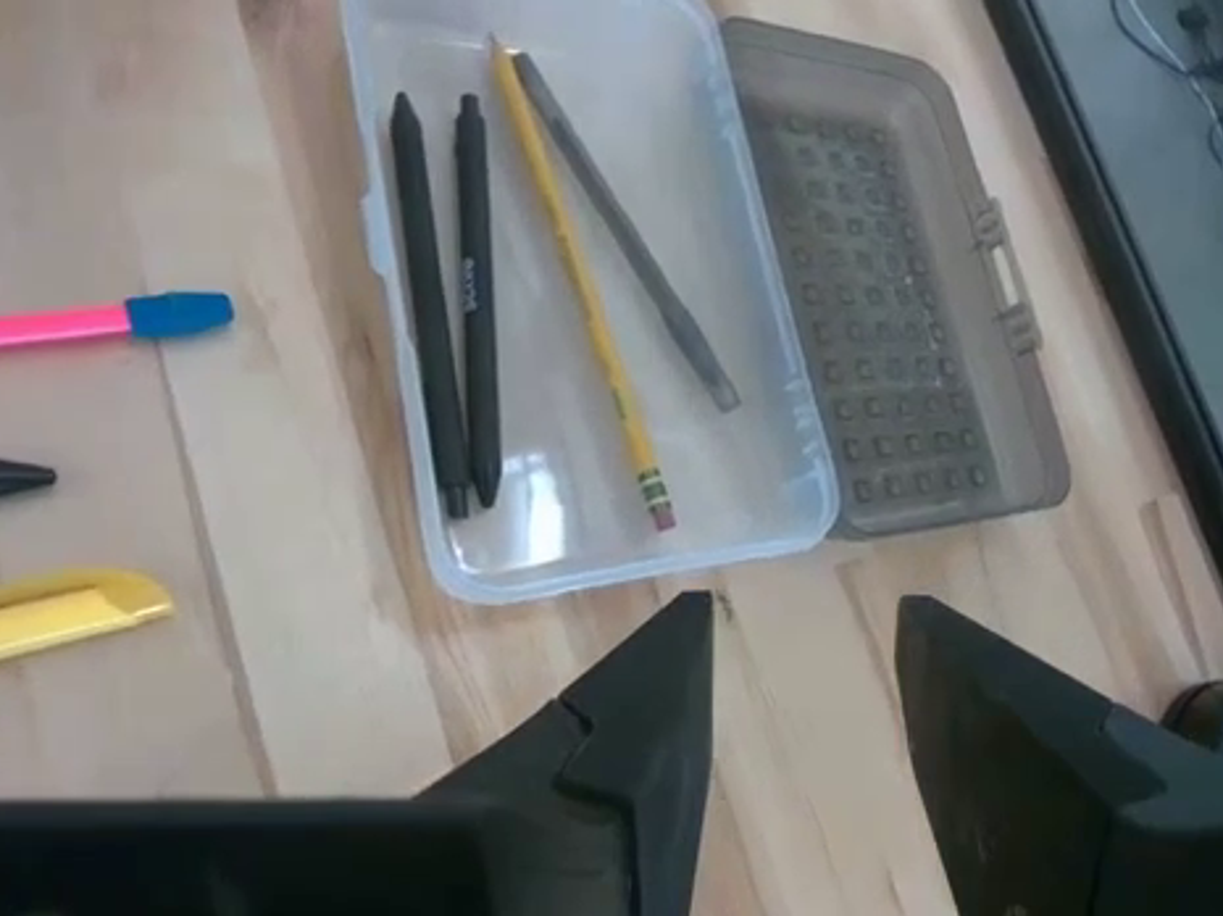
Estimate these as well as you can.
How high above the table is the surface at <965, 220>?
~2.2 cm
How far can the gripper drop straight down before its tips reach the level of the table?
~17.0 cm
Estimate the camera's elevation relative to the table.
~26.0 cm
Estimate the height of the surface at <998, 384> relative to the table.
~1.6 cm
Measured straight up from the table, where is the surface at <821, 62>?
~2.3 cm
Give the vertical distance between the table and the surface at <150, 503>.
~0.0 cm
